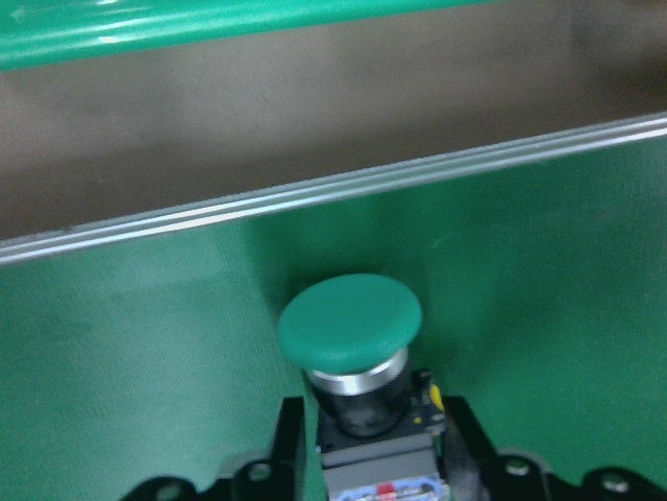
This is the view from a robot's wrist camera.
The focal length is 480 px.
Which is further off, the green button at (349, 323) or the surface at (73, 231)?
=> the surface at (73, 231)
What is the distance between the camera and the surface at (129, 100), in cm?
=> about 19.4 cm
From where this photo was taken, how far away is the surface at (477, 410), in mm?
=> about 169 mm
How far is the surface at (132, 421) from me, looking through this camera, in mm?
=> about 163 mm
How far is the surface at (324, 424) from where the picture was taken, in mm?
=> about 136 mm
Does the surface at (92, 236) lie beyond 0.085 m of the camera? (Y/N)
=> Y
